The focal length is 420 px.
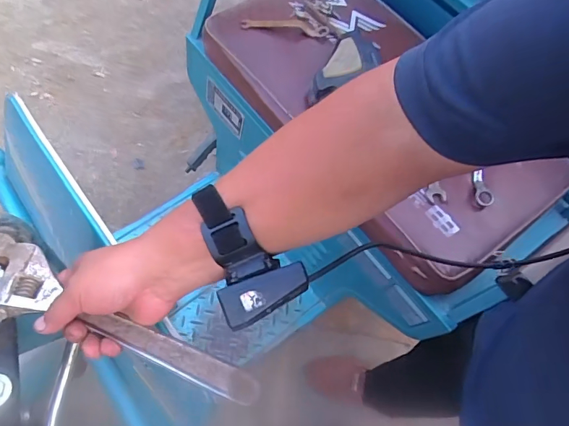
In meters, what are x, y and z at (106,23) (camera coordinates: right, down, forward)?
(-0.665, -0.712, 1.479)

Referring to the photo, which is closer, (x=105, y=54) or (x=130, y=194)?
(x=130, y=194)

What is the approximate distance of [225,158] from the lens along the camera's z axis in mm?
998

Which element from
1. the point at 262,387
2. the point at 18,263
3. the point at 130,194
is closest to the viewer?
the point at 18,263

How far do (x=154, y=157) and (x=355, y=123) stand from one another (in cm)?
113.4

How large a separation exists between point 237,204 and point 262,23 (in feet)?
1.738

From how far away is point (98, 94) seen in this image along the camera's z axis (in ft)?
4.456

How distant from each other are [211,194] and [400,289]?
1.521 ft

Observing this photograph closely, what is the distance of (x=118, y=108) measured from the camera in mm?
1356

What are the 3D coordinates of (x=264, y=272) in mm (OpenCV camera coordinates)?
(-17, 45, 323)

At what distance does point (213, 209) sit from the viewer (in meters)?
0.317

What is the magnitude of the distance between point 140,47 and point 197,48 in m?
0.809

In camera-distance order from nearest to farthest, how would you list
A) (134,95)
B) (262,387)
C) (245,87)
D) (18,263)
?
1. (18,263)
2. (245,87)
3. (262,387)
4. (134,95)

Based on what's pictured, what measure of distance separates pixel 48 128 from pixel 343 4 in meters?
1.002

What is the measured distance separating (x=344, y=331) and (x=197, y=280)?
98.8 centimetres

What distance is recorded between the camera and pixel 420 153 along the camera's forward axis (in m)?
0.288

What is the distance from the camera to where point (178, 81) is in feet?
4.659

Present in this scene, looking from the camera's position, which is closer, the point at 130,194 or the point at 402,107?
the point at 402,107

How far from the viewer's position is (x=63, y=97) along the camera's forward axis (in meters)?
1.335

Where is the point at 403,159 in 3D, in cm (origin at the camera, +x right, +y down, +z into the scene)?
(7.6, -3.6, 29.1)

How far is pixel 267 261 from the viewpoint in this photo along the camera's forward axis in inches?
12.94

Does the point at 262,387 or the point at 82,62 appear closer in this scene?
the point at 262,387

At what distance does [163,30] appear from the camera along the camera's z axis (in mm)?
1514
